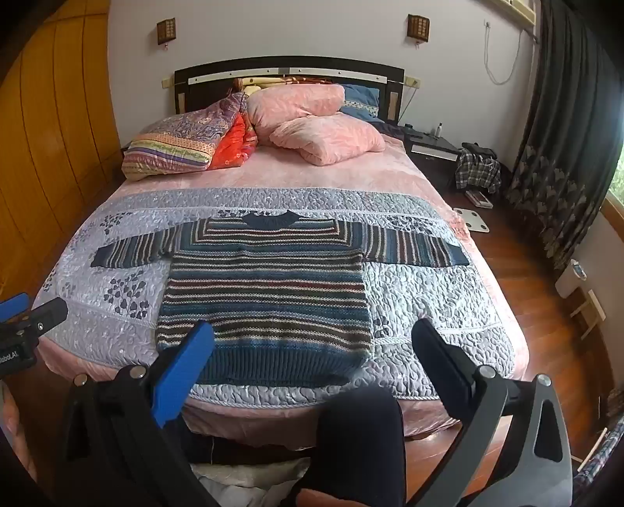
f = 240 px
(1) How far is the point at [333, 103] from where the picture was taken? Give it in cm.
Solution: Depth: 118.0 centimetres.
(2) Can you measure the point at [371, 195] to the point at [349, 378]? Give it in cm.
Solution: They're about 71.7 centimetres apart.
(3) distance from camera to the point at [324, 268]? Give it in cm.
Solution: It's 62.4 centimetres away.
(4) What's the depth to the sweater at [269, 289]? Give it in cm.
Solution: I'd estimate 56.7 centimetres.
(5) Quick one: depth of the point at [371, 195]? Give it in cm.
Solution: 92.3 centimetres from the camera.
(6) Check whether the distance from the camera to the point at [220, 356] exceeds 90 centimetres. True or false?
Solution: false
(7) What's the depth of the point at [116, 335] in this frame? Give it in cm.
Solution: About 41.5 centimetres from the camera.
